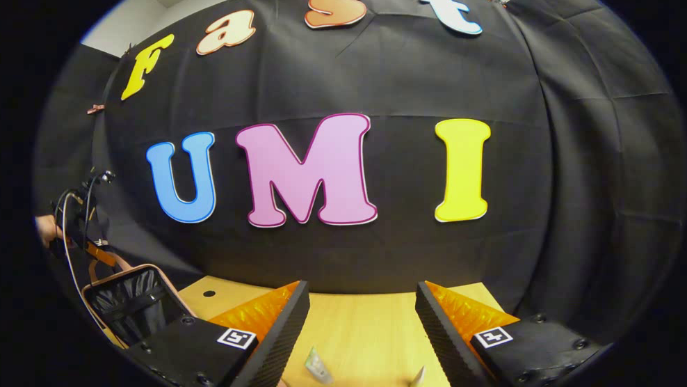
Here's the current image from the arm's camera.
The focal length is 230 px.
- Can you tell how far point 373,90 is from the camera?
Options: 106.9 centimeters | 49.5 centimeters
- 49.5 centimeters
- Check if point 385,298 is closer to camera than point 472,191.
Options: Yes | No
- No
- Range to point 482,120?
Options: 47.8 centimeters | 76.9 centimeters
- 47.8 centimeters
